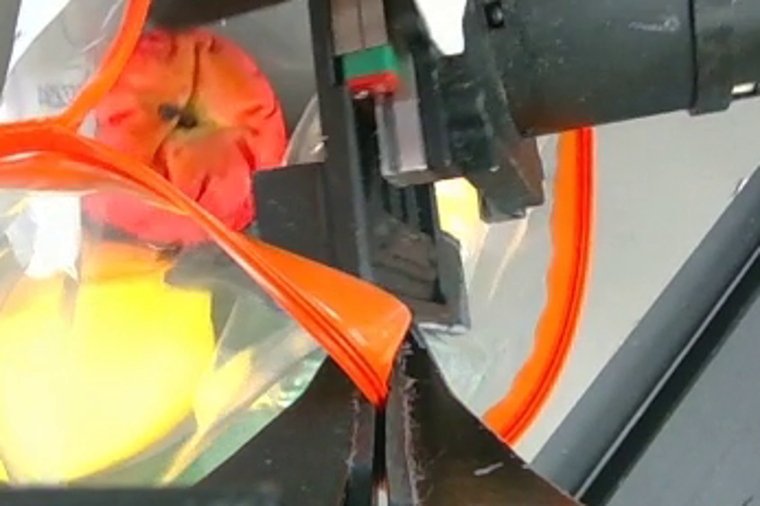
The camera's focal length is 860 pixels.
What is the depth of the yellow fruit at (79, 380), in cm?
25.1
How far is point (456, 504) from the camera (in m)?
0.077
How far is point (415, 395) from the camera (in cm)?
11.1
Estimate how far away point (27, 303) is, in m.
0.248
